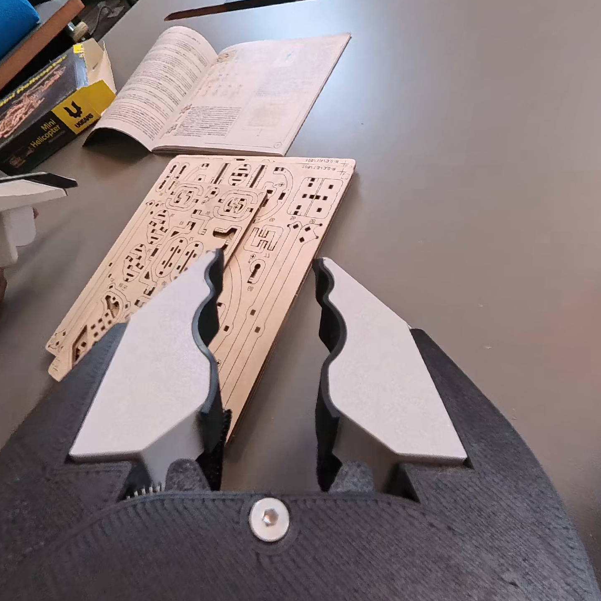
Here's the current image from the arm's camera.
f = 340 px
Operator: Straight-line distance, the spot at (x=389, y=535) to the spot at (x=426, y=319)? Use mm. Leave out the unit.
Robot: 122
Operator: Is the spot at (x=280, y=0) nearer to the camera than the spot at (x=220, y=472), or the other way round?
Robot: spot at (x=220, y=472)
Operator: Figure out the depth difference between the spot at (x=184, y=122) and the closer spot at (x=389, y=535)
Use mm. Leave out the unit.
Robot: 246
Operator: What margin of depth does the spot at (x=316, y=7) have over the spot at (x=227, y=526)? Use mm. Leave out the unit.
Robot: 279
